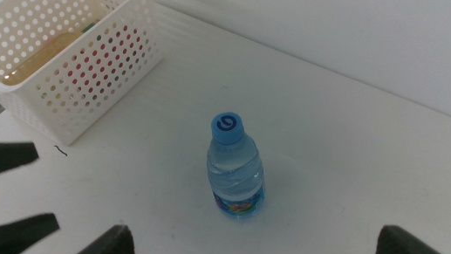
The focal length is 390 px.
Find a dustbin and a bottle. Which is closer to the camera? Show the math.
Dustbin: pixel (67, 62), depth: about 51.1 cm
Bottle: pixel (235, 168), depth: about 40.9 cm
Depths: 40.9 < 51.1
Closer: bottle
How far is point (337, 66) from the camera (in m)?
0.66
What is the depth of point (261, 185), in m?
0.46
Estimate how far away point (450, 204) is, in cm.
50.5
